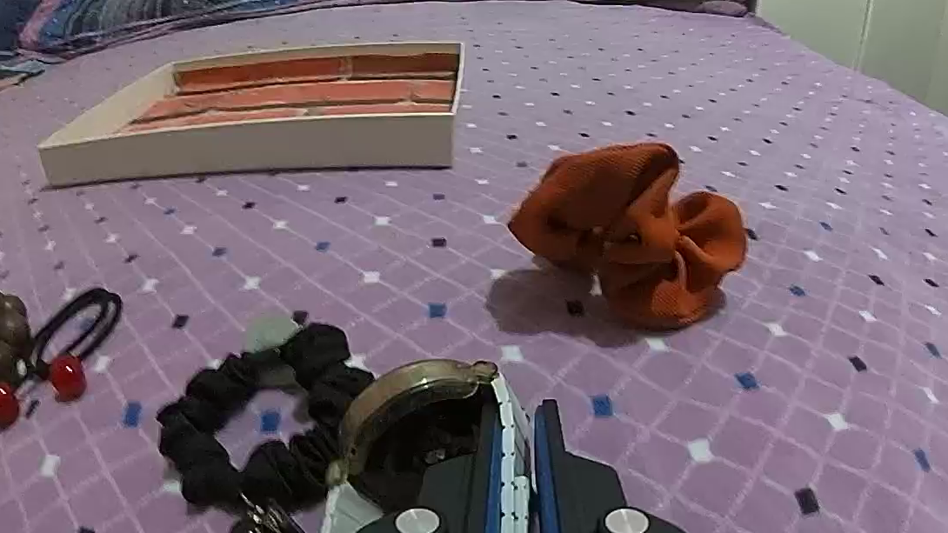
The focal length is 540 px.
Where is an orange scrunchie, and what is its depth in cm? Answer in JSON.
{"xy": [600, 209], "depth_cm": 17.3}
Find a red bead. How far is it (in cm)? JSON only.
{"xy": [69, 378], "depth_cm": 14.2}
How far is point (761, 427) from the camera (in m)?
0.15
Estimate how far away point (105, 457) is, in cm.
13.1
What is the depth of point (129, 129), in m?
0.39
